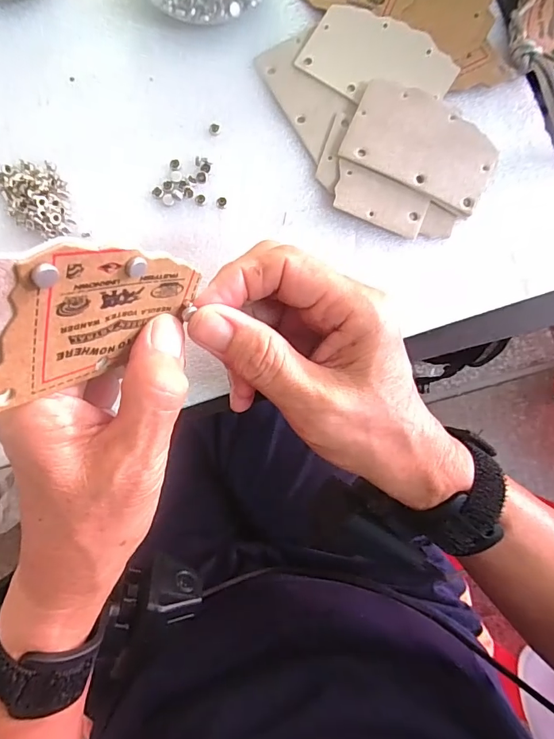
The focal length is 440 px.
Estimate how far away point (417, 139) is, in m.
0.248
